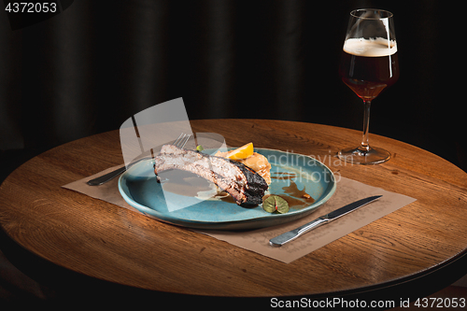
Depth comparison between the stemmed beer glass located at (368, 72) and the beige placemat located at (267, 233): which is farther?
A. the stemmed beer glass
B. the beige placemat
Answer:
A
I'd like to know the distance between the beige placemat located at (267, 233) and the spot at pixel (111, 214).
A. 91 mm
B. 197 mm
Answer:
B
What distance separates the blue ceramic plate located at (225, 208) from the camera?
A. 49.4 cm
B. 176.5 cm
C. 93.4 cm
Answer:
C
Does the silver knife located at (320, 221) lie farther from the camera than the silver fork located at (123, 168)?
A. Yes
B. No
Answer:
B
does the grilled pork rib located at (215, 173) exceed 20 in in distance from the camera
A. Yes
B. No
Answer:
A
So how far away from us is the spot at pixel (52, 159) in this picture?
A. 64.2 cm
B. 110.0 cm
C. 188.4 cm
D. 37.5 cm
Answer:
B
